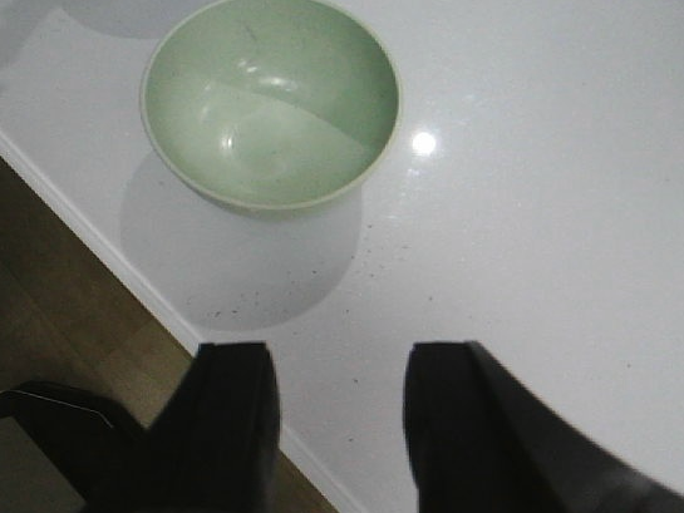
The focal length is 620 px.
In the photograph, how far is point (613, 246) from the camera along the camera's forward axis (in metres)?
0.366

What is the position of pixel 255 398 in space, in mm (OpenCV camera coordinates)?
(-14, 22, 99)

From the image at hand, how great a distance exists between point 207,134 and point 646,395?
0.276 metres

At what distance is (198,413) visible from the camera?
95 mm

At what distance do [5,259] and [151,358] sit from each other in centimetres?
31.6

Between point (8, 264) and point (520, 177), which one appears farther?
point (8, 264)

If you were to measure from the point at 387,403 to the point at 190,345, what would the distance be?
0.351ft

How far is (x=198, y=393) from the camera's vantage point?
0.100 meters

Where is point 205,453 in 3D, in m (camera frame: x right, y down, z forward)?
(-0.019, 0.027, 0.086)

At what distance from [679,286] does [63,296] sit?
964mm

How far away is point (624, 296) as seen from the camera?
0.356 meters

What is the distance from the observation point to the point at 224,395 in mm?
99

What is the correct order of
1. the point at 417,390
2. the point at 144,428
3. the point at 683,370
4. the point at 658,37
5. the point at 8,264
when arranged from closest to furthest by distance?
the point at 417,390, the point at 683,370, the point at 658,37, the point at 144,428, the point at 8,264

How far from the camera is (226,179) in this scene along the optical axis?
345 mm

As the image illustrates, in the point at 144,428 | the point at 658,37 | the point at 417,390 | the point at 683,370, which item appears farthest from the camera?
the point at 144,428

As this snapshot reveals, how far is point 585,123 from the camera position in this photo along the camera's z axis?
1.299ft

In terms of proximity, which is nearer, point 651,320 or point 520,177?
point 651,320

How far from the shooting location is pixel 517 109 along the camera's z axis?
39.6 centimetres

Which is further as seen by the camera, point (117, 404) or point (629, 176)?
point (117, 404)

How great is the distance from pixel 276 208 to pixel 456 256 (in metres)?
0.118

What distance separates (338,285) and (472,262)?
0.257ft

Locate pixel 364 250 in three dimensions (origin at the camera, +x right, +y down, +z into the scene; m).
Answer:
(0.013, -0.004, 0.352)

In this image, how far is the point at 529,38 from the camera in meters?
0.417
